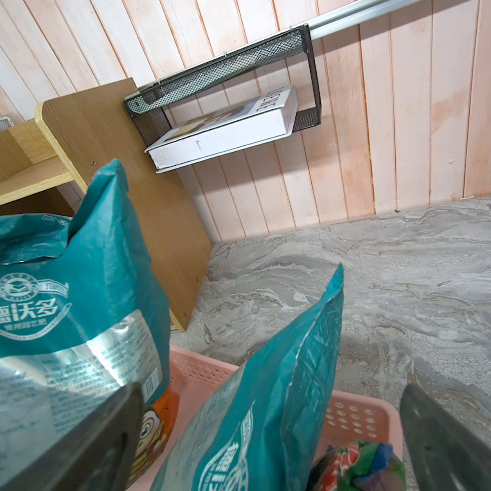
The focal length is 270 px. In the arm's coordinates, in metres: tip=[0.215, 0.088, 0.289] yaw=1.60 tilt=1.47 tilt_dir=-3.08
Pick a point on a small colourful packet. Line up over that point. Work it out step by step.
Small colourful packet: pixel (356, 468)
Going straight down, the gripper lands: below the image
Offset right in the image ≈ 0.017 m
Offset up in the image ≈ 0.019 m
Image right, in the arm's axes = (cos(yaw), sin(yaw)) = (cos(1.60), sin(1.60)) = (-0.029, 1.000)
Image up, in the arm's axes = (-sin(yaw), cos(yaw)) = (-1.000, -0.029)
Move = offset right × image right + offset up × image up = 0.017 × (-0.029, 1.000) + 0.019 × (-1.000, -0.029) = (-0.019, 0.016) m
Target = tip + move = (0.215, 0.088) + (-0.019, 0.016) = (0.196, 0.104) m
Distance to move = √((-0.019)² + 0.016²) = 0.025 m
Lined up already (within 0.02 m)? 0.025 ≥ 0.02, so no
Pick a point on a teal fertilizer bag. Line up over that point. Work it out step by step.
Teal fertilizer bag: pixel (21, 323)
Going straight down, the gripper lands: below the image
Offset right in the image ≈ -0.170 m
Offset up in the image ≈ 0.070 m
Image right, in the arm's axes = (cos(yaw), sin(yaw)) = (cos(1.60), sin(1.60)) = (-0.029, 1.000)
Image up, in the arm's axes = (-sin(yaw), cos(yaw)) = (-1.000, -0.029)
Move = offset right × image right + offset up × image up = -0.170 × (-0.029, 1.000) + 0.070 × (-1.000, -0.029) = (-0.065, -0.172) m
Target = tip + move = (0.215, 0.088) + (-0.065, -0.172) = (0.150, -0.084) m
Distance to move = √((-0.065)² + (-0.172)²) = 0.184 m
Lined up already (within 0.02 m)? 0.184 ≥ 0.02, so no
